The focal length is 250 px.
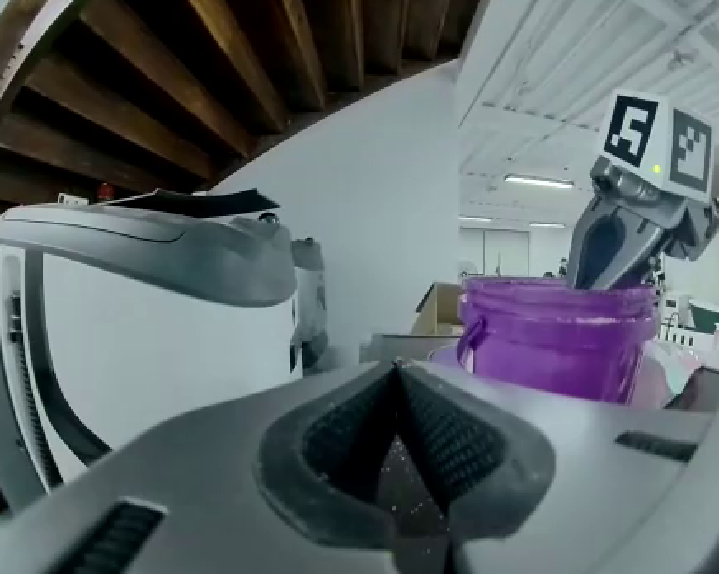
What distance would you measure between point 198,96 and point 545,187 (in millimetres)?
4469

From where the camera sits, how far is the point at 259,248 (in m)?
0.343

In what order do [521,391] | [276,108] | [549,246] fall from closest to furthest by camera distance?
[521,391] → [276,108] → [549,246]

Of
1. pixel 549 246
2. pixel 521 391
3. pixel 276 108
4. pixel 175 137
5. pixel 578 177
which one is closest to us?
pixel 521 391

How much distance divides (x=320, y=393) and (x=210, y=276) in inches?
9.30

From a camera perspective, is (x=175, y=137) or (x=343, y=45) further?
(x=175, y=137)

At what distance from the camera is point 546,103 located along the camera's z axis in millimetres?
1563

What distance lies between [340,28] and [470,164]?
10.130ft

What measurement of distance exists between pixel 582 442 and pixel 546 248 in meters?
5.762

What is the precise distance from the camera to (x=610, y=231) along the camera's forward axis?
159 mm

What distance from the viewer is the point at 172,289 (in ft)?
0.751

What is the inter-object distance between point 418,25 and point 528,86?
4.203 ft

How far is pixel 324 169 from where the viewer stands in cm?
140.8

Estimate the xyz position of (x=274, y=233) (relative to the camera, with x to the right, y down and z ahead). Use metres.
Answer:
(-0.140, -0.084, 0.393)

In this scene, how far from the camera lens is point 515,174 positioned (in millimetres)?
3093

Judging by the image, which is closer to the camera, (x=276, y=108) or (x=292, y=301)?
(x=292, y=301)

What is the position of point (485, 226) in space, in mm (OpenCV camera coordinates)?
(2551, -1171, 4530)

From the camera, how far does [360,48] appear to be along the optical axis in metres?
0.921

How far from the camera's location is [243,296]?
0.290 m

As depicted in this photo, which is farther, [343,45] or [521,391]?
[343,45]

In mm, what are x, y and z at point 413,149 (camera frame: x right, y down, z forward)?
(332, -873, 1398)

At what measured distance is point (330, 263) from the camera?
1.528 m

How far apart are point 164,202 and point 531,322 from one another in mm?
486
